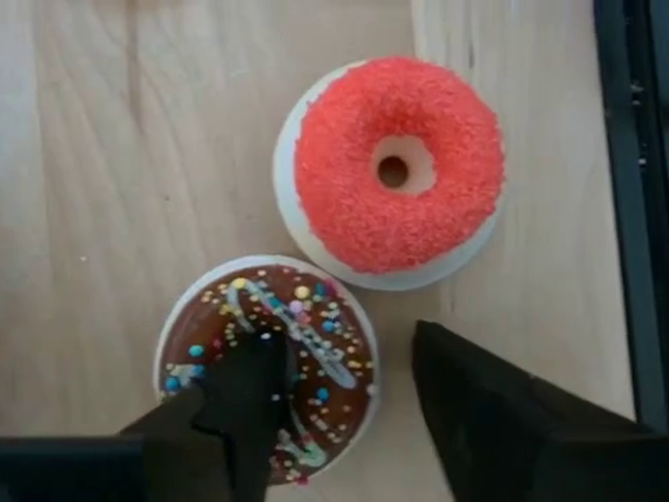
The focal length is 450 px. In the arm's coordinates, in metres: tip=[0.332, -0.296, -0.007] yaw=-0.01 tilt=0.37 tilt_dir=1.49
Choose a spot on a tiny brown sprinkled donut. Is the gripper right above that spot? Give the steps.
Tiny brown sprinkled donut: pixel (311, 314)
Spot straight below the gripper: (343, 334)
Error right in the image ≈ -0.008 m
Error up in the image ≈ 0.007 m
Image right, in the arm's axes = (cos(yaw), sin(yaw)) = (cos(-0.01), sin(-0.01)) = (1.000, -0.010)
Image up, in the arm's axes = (-sin(yaw), cos(yaw)) = (0.010, 1.000)
Move = error right × image right + error up × image up = -0.008 × (1.000, -0.010) + 0.007 × (0.010, 1.000) = (-0.008, 0.007) m
Target = tip + move = (0.332, -0.296) + (-0.008, 0.007) = (0.324, -0.289) m
Length of the move = √((-0.008)² + 0.007²) = 0.011 m
Lined up (within 0.02 m)? 0.011 < 0.02, so yes
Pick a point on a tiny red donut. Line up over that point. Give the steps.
Tiny red donut: pixel (396, 161)
Spot straight below the gripper: (343, 334)
Error right in the image ≈ 0.010 m
Error up in the image ≈ 0.039 m
Image right, in the arm's axes = (cos(yaw), sin(yaw)) = (cos(-0.01), sin(-0.01)) = (1.000, -0.010)
Image up, in the arm's axes = (-sin(yaw), cos(yaw)) = (0.010, 1.000)
Move = error right × image right + error up × image up = 0.010 × (1.000, -0.010) + 0.039 × (0.010, 1.000) = (0.010, 0.039) m
Target = tip + move = (0.332, -0.296) + (0.010, 0.039) = (0.342, -0.257) m
Length of the move = √(0.010² + 0.039²) = 0.040 m
Already lined up (within 0.02 m)? 0.040 ≥ 0.02, so no
